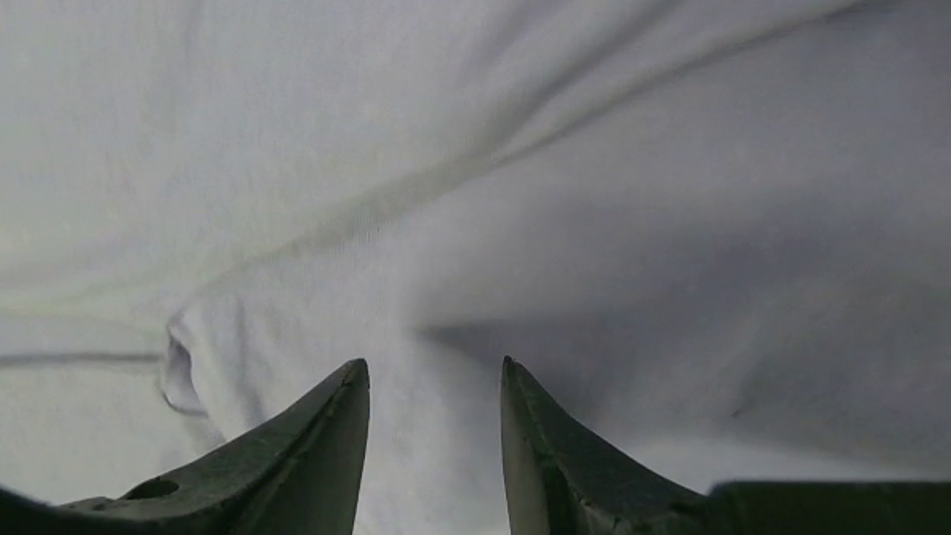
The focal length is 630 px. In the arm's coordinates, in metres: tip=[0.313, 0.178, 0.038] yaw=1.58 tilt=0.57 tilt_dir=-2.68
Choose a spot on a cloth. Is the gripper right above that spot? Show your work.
Cloth: at (628, 154)
Going straight down, the gripper lands at: (458, 338)
Offset right in the picture ≈ 0.040 m
Offset up in the picture ≈ 0.050 m
Picture right, in the arm's axes = (cos(yaw), sin(yaw)) = (cos(1.58), sin(1.58)) = (-0.009, 1.000)
Picture up, in the arm's axes = (-sin(yaw), cos(yaw)) = (-1.000, -0.009)
Move = offset right * picture right + offset up * picture up = 0.040 * (-0.009, 1.000) + 0.050 * (-1.000, -0.009) = (-0.050, 0.040) m
Goal = tip + move = (0.313, 0.178) + (-0.050, 0.040) = (0.263, 0.218) m
Distance to move = sqrt((-0.050)^2 + 0.040^2) = 0.064 m
Lined up (within 0.02 m)? 0.064 >= 0.02, so no
